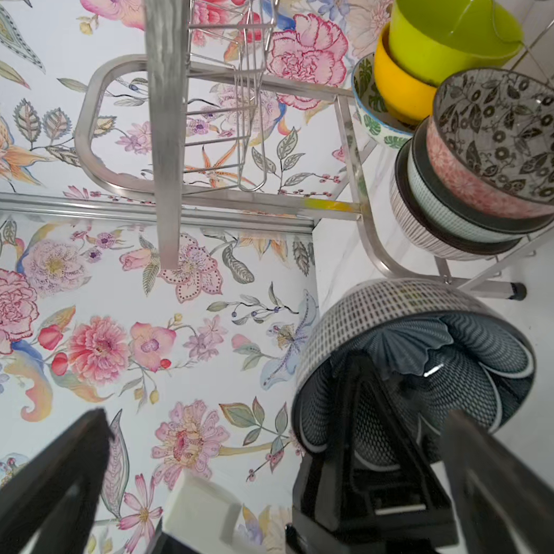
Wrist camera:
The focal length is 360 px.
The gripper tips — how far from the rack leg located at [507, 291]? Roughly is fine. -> 32cm
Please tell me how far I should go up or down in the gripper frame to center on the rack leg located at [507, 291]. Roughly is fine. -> 11cm down
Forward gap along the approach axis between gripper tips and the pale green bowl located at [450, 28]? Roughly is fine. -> 33cm
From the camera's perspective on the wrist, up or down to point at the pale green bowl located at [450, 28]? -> up
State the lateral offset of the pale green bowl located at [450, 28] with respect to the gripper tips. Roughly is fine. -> 18cm to the right
